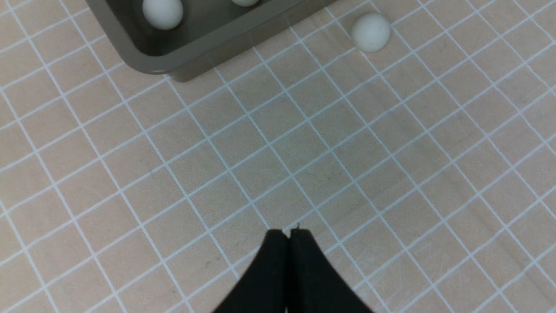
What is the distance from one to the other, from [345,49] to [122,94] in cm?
23.9

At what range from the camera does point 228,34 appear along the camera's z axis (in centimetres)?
32.3

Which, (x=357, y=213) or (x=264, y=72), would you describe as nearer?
(x=357, y=213)

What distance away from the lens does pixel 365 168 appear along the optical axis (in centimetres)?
39.1

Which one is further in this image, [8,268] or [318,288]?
[8,268]

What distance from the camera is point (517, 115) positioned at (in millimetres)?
416

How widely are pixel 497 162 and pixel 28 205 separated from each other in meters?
0.46

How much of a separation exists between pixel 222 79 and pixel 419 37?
0.729 feet

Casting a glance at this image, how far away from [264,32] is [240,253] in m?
0.22

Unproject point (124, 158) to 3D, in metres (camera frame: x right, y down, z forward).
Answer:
(-0.151, -0.003, 0.381)

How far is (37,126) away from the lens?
0.39 metres

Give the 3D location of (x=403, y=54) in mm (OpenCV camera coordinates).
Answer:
(135, -117, 430)

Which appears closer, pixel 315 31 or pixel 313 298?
pixel 313 298

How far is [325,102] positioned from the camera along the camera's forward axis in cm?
40.9

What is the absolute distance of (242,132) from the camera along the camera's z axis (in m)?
0.40

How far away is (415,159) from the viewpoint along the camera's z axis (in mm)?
396

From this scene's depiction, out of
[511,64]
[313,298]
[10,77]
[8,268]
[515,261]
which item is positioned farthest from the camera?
[511,64]

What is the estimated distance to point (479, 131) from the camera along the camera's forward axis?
1.341 feet

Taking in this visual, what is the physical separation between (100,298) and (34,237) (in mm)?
84

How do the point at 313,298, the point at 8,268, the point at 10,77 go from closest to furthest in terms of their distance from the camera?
the point at 313,298, the point at 8,268, the point at 10,77

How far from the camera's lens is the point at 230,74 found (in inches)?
16.22

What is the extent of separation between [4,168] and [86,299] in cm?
14.9

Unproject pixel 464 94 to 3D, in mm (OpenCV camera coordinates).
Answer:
(197, -71, 420)
